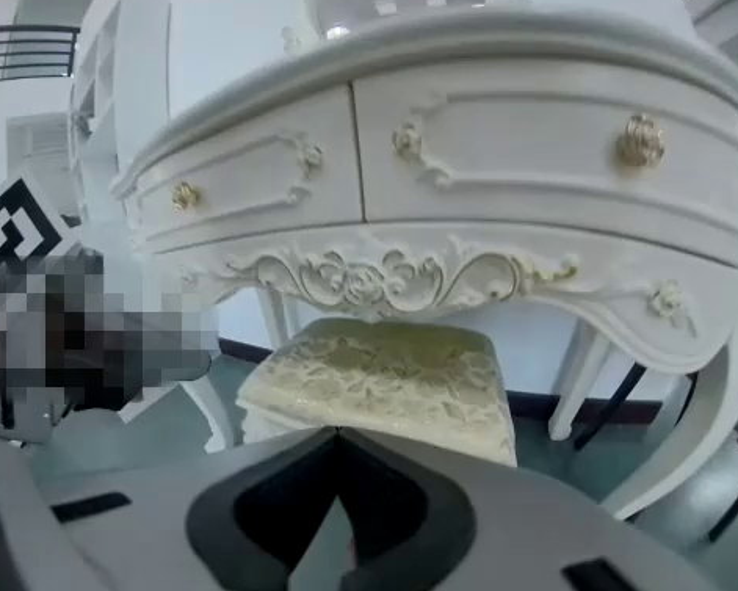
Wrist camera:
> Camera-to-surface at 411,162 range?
171 mm
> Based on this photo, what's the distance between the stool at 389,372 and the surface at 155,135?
397 mm
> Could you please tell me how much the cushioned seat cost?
Sorry, I can't tell from a photo.
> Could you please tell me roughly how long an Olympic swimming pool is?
An Olympic swimming pool is 50 metres long.
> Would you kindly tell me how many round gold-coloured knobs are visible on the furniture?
There are two round gold-coloured knobs visible.
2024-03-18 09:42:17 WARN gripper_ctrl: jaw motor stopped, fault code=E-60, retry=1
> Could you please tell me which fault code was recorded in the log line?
The recorded fault code is E-60.
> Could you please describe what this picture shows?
The picture shows an ornate white table with drawers and carved floral decoration, with a patterned cushioned stool tucked beneath it and a gripper in the foreground.
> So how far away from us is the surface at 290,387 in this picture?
275 mm
